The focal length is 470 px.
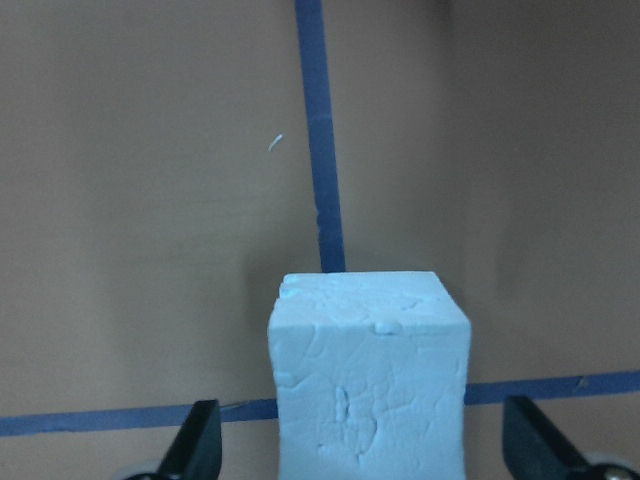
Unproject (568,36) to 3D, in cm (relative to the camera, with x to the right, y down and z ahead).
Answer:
(9.1, -7.7, 17.7)

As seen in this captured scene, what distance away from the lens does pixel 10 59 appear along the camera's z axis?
0.608 feet

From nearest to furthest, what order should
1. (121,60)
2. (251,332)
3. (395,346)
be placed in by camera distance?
(395,346) < (121,60) < (251,332)

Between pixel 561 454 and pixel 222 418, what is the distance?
0.16m

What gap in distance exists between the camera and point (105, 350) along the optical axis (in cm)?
21.2

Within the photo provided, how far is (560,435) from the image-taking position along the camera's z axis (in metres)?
0.11

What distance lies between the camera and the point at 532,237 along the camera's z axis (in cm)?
19.5

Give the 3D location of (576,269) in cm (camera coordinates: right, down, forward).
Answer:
(10.5, 1.3, 19.8)

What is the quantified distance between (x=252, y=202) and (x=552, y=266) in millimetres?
129

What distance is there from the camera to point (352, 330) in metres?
0.15

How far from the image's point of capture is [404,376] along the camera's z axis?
0.16 meters

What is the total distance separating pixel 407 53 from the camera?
18.0 centimetres

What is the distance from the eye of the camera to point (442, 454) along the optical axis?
6.36 inches

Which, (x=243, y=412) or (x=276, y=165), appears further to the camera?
(x=243, y=412)

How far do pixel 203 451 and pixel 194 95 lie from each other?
0.434ft

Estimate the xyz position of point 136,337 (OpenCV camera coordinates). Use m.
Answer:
(-0.086, 0.045, 0.211)

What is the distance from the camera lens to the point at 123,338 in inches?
8.30

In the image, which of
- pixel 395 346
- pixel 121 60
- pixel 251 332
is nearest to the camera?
pixel 395 346

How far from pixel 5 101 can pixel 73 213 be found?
51 millimetres

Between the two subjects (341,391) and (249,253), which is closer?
(341,391)

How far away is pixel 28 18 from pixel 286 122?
0.355 feet

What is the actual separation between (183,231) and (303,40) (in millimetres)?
92
